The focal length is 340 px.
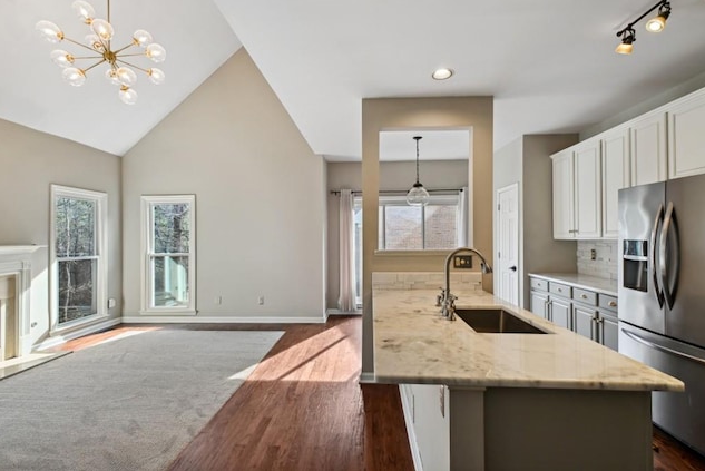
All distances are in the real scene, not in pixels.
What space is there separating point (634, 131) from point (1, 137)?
6.29 metres

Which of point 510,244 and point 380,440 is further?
point 510,244

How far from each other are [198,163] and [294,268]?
7.42ft

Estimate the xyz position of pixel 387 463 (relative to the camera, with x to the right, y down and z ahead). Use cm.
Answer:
(20, 135, 202)

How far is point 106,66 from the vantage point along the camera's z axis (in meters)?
3.96

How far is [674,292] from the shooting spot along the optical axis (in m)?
2.07

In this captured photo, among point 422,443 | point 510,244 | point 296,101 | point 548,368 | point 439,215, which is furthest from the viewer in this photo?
point 439,215

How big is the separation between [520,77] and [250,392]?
3.38m

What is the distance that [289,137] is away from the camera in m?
5.31

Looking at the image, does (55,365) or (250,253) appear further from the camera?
(250,253)

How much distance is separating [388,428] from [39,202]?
4.72 metres

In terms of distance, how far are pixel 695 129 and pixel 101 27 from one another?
4.06 metres

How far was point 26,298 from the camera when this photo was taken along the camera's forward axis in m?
3.94

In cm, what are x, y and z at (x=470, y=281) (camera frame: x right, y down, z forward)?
(98, 38, 283)

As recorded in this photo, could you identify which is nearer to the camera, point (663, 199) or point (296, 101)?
point (663, 199)

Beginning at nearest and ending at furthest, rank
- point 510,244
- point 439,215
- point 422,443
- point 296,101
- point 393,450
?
point 422,443 → point 393,450 → point 296,101 → point 510,244 → point 439,215

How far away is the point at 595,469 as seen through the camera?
3.42 ft

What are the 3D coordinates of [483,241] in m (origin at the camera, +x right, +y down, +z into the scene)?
(1.13, 0.05, 2.92)

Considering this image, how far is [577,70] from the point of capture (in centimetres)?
253

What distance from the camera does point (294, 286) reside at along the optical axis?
17.6 ft

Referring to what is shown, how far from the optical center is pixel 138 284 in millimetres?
5435

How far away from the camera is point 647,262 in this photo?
226cm

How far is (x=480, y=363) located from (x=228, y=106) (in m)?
5.39
